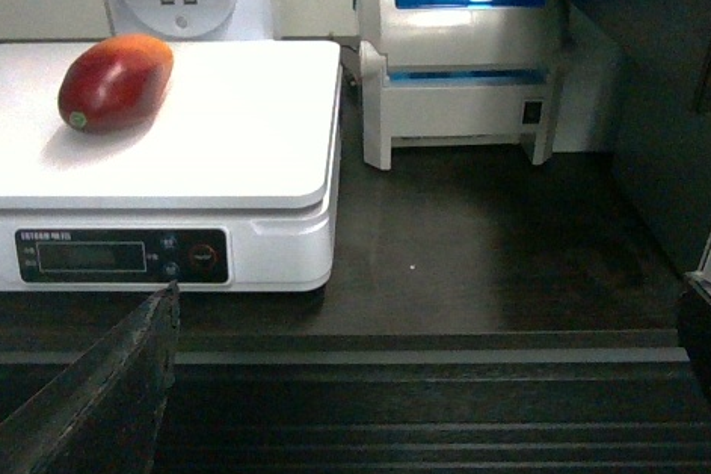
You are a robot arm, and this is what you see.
Does aligning the hand with the mango involve moving right? -> no
What's the range from the camera to the mango? [inches] Tell me briefly. -> Roughly 15.6 in.
